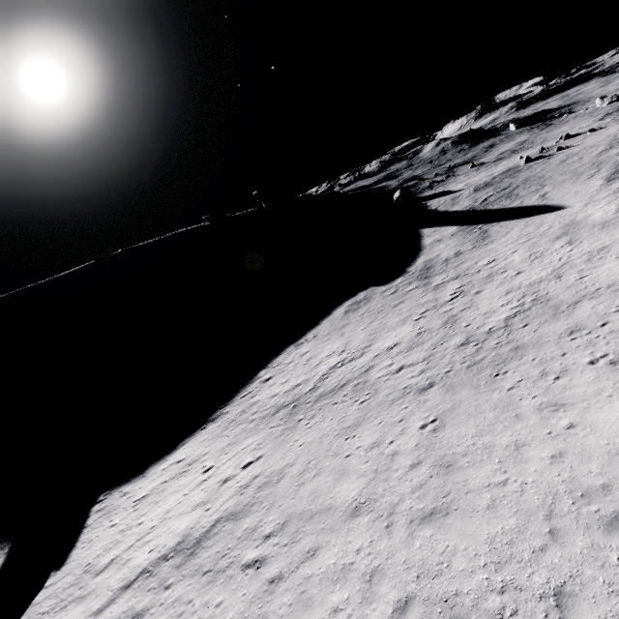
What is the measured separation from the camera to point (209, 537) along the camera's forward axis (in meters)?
13.0

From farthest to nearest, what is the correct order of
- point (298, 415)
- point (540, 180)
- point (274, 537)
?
point (540, 180) > point (298, 415) > point (274, 537)

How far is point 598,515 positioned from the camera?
23.6 feet

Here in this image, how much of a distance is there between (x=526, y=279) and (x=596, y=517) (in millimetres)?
16979

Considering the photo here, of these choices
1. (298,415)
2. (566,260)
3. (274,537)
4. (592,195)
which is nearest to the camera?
(274,537)

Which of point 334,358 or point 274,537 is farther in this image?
point 334,358

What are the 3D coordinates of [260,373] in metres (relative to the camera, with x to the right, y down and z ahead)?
(-4.37, 5.75, 27.69)

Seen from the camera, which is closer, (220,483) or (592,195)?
(220,483)

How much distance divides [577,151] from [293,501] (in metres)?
56.6

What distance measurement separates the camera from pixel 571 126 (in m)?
74.4

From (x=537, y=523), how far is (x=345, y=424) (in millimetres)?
8501

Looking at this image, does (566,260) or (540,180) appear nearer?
(566,260)

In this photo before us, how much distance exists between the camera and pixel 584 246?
21016 mm

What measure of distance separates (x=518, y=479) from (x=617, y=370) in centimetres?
562

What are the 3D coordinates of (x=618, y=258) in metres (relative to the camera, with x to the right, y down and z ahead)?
(17.49, -2.87, 17.52)

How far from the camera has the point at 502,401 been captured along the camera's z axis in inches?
461

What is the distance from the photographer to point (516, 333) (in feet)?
50.5

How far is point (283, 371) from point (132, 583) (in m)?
15.1

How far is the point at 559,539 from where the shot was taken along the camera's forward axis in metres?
7.14

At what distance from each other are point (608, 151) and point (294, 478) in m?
49.5

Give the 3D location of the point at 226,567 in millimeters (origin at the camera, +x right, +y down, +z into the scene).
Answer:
(-2952, 9200, 11047)

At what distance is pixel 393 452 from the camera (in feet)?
39.4

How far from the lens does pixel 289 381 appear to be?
23547 millimetres
